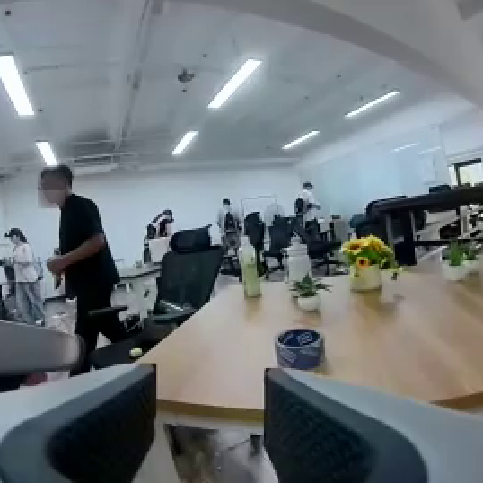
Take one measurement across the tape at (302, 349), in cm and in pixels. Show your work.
Actual span ≈ 8.4 cm
Edges: (275, 350), (324, 350)
Apparent span = 324 − 275 = 49 px
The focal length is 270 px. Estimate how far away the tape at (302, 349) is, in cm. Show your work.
Distance = focal length × actual span / apparent span = 270 × 8.4 / 49 = 46.3 cm
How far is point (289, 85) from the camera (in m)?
4.320
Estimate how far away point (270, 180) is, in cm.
591.9
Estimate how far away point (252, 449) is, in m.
1.046
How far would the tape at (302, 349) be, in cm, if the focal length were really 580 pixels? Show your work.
Distance = focal length × actual span / apparent span = 580 × 8.4 / 49 = 99.4 cm
